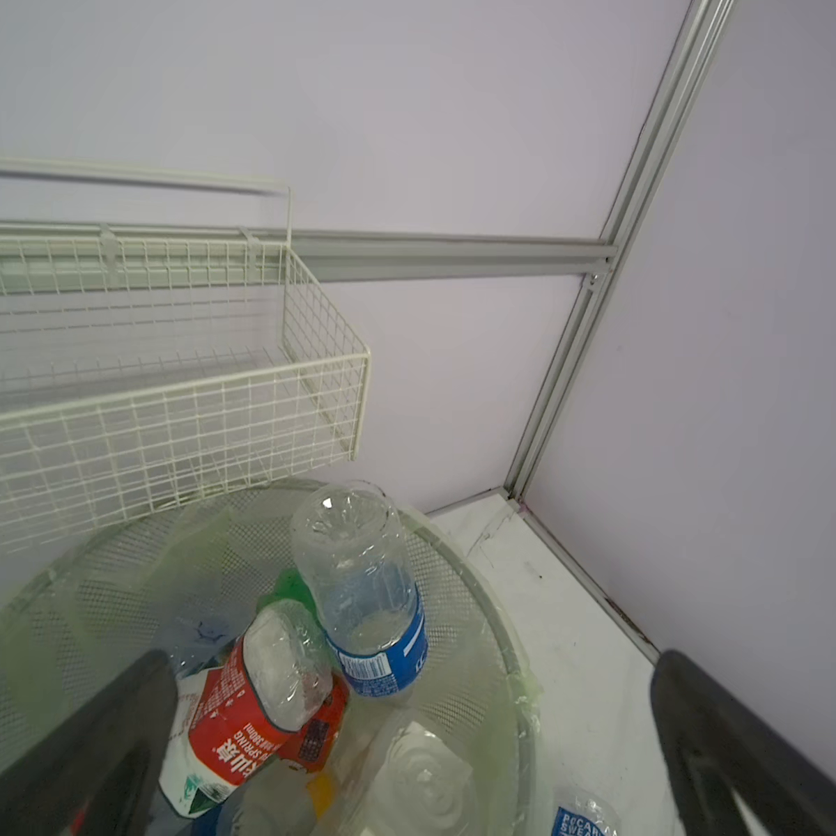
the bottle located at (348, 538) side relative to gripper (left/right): left
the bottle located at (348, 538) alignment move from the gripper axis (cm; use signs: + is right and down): (-4.0, 11.2)
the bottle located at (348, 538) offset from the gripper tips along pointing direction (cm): 17.0
